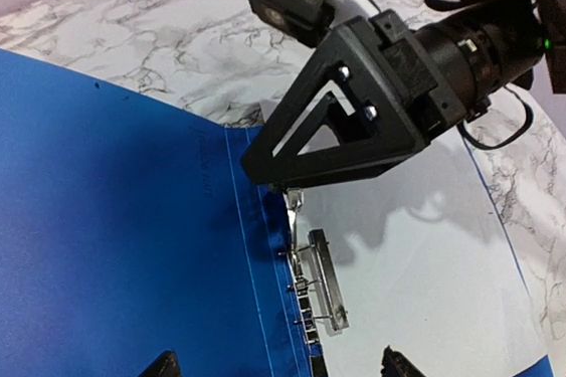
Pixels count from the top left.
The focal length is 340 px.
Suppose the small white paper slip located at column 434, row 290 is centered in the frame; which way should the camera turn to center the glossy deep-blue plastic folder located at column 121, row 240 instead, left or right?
left
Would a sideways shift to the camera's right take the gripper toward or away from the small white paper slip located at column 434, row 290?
toward
